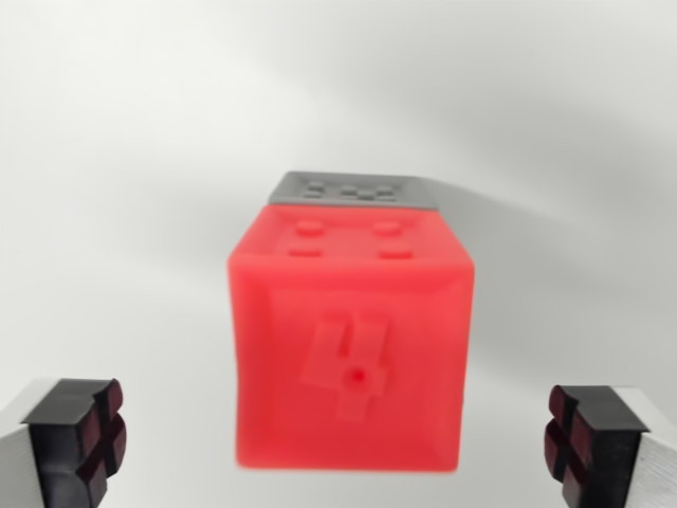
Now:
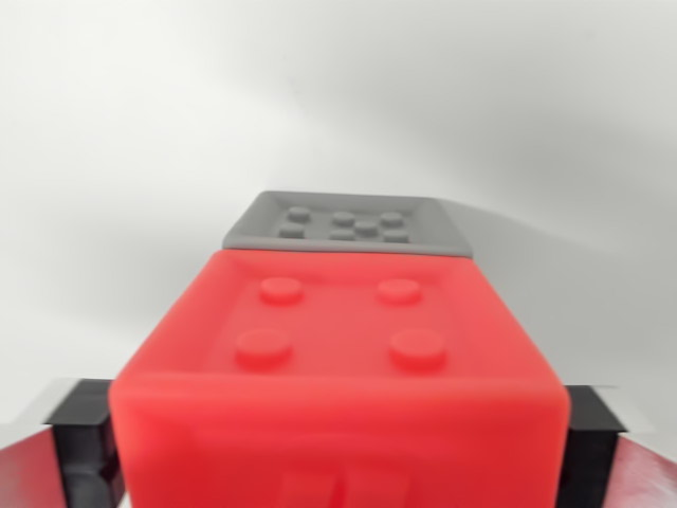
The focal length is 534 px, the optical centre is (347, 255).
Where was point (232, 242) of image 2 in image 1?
[274, 200]
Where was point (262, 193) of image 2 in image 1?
[288, 172]
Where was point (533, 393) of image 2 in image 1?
[460, 267]
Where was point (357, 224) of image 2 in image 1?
[359, 193]
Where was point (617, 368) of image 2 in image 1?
[558, 309]
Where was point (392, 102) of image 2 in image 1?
[385, 104]
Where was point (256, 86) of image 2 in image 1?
[283, 92]
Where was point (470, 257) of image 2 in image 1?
[436, 210]
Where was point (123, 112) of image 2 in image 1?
[183, 111]
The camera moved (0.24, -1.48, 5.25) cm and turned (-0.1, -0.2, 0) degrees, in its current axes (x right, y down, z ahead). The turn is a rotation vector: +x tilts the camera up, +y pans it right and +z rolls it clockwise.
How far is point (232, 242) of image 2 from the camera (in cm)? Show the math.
In image 1: (274, 200)
Lens distortion: small
Corrected for the turn = (274, 200) rotated by (0.1, 0.2, 0) degrees = (276, 199)
Parallax in x = 276 - 232 = 44 px
Pixels from centre = 276 - 347 = -71 px
Depth = (focal length × move right - pixels from centre × move ahead) / parallax = (534 × 0.24 - (-71) × 5.25) / 44 = (128.16 - (-372.75)) / 44 = 500.91 / 44 = 11.4 cm
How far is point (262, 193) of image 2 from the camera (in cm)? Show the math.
In image 1: (288, 172)
Lens distortion: small
Corrected for the turn = (288, 172) rotated by (0.1, 0.2, 0) degrees = (290, 171)
Parallax in x = 290 - 262 = 28 px
Pixels from centre = 290 - 347 = -57 px
Depth = (focal length × move right - pixels from centre × move ahead) / parallax = (534 × 0.24 - (-57) × 5.25) / 28 = (128.16 - (-299.25)) / 28 = 427.41 / 28 = 15.3 cm
